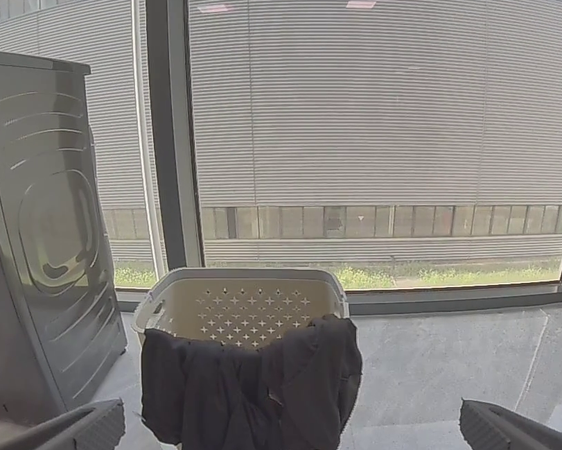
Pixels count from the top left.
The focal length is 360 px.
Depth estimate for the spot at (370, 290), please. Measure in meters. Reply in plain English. In camera coordinates, the spot at (370, 290) has a depth of 1.285 meters.
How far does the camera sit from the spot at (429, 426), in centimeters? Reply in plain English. Looking through the camera, the spot at (429, 426) is about 74.8 centimeters away.
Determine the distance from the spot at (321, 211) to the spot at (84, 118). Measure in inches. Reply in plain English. A string stretched from the spot at (321, 211) to the spot at (84, 118) would measure 30.0 inches.
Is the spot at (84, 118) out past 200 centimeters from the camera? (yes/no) no
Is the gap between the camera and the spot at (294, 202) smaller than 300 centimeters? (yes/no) yes
